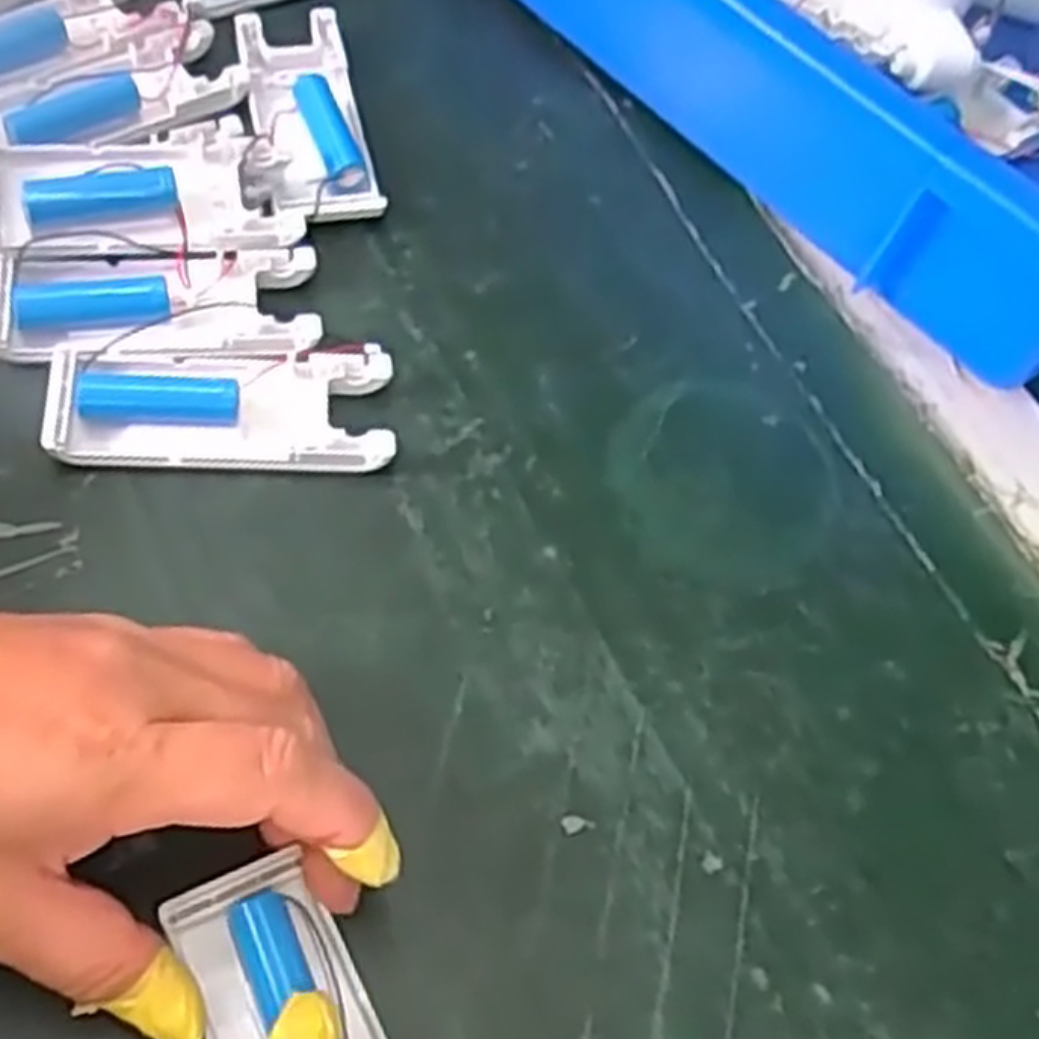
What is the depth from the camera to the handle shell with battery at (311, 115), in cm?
42.6
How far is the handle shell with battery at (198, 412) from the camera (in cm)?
36.4
